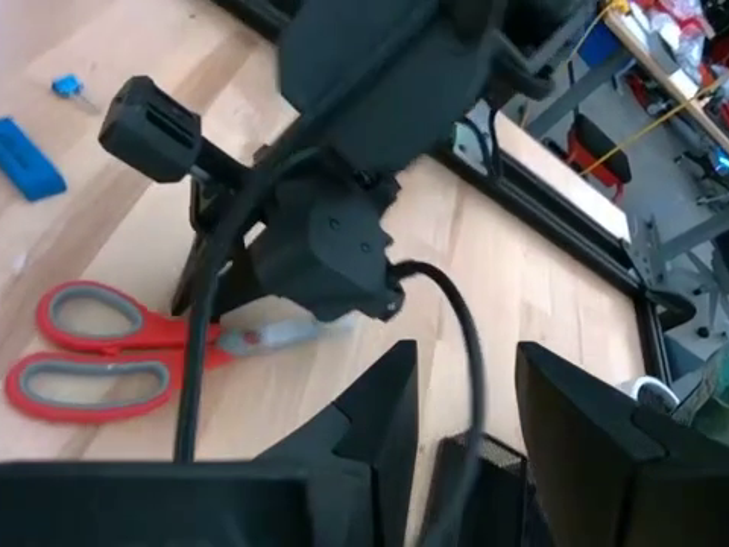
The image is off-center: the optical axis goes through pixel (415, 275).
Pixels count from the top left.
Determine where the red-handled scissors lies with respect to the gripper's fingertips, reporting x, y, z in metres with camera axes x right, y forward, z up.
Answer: (-0.152, 0.155, -0.014)
